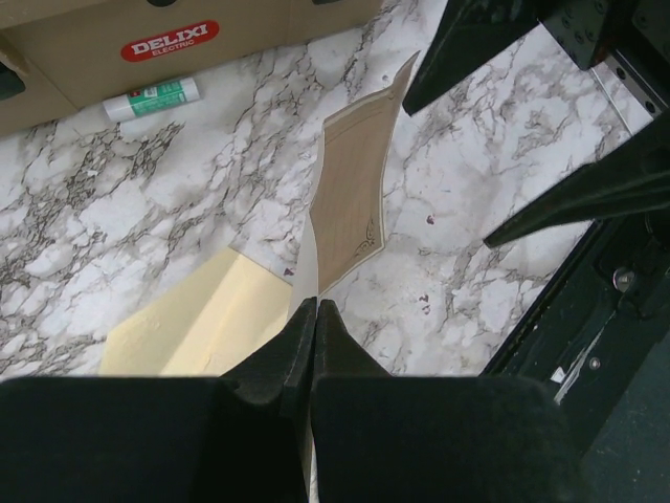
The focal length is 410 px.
**Question:** Is it more than 20 centimetres from the camera to the point at (518, 354)? (Y/N)
**Answer:** Y

**Question:** Is the point at (135, 34) further back in the scene than the point at (171, 246)? (Y/N)
**Answer:** N

**Question:** Calculate the distance from the point at (135, 34) to the point at (79, 284). No need to be exact. Say it as you would aloud.
**Answer:** twenty-one centimetres

**Question:** How far does the point at (518, 354) sit from the point at (37, 148)? No need to be exact. Say it as you would aloud.
**Answer:** fifty centimetres

**Question:** Say the depth of the point at (289, 198). No need to be exact. Say it as you would aloud.
**Answer:** forty centimetres

**Question:** Let me know the depth of the point at (561, 263). No need to be exact. Say it as you would aloud.
**Answer:** forty-four centimetres

**Question:** What depth does the camera see the point at (37, 148) at? No need to be exact. Say it as you would aloud.
**Answer:** thirty-six centimetres

**Question:** Depth estimate for the point at (79, 284), please. No need to be exact. Say it as you would aloud.
**Answer:** thirty-five centimetres

